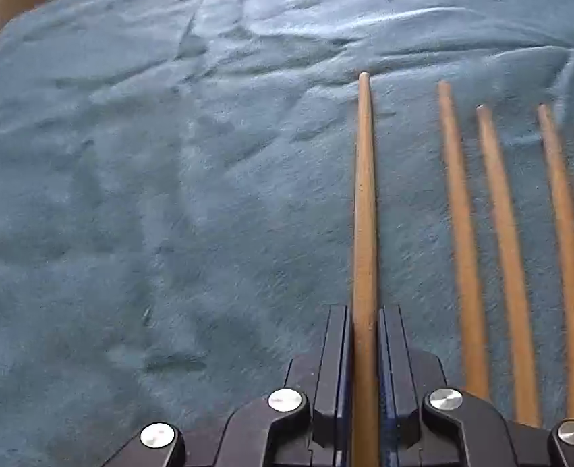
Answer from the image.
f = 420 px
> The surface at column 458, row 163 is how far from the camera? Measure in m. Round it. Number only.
0.15
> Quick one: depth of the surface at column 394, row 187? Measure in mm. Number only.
153
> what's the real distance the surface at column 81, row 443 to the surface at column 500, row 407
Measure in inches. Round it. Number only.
6
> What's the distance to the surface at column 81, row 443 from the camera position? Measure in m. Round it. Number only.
0.12
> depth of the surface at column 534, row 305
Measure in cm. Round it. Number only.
12
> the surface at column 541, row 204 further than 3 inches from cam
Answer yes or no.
yes
